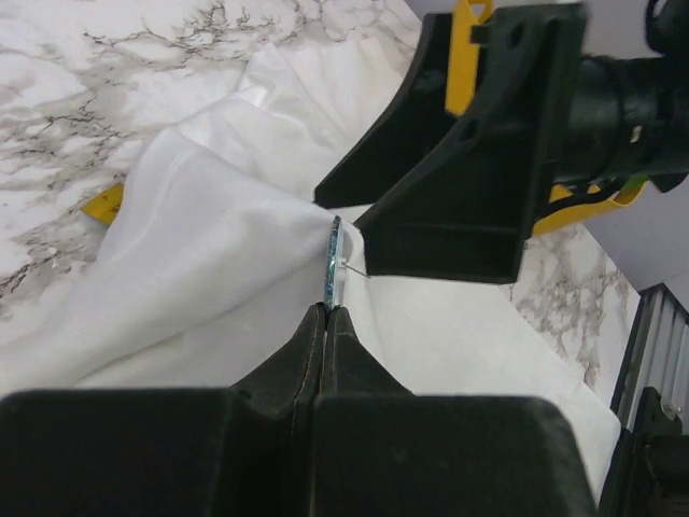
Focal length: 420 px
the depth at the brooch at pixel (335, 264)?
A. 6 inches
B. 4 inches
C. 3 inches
A
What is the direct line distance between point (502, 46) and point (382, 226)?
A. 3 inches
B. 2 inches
A
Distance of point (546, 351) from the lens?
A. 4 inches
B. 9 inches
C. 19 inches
C
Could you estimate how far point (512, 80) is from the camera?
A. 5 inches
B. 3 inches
A
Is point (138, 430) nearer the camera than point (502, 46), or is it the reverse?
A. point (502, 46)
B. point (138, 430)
B
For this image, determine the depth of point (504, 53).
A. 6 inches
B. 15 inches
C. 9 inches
A
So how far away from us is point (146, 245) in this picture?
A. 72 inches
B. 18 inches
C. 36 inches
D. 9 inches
D
